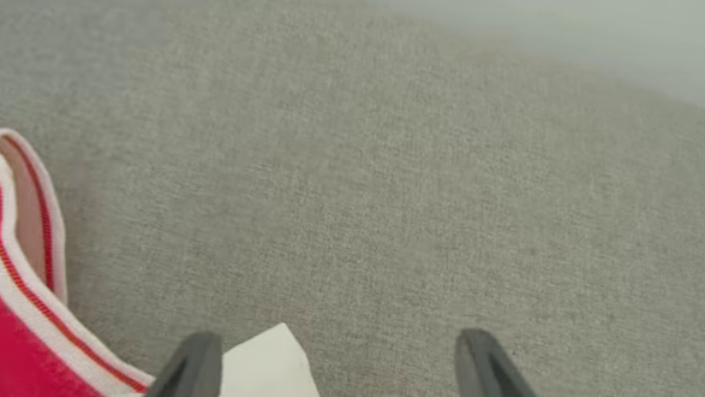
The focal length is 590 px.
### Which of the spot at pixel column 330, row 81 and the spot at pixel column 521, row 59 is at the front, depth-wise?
The spot at pixel column 330, row 81, it seems.

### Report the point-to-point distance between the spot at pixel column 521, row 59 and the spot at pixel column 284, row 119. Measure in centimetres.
Just about 14.5 centimetres.

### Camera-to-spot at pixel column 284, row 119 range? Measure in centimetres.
Maybe 25.4 centimetres.

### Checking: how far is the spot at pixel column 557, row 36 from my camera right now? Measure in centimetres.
That's 46.3 centimetres.

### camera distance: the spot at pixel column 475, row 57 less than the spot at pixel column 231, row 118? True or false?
false

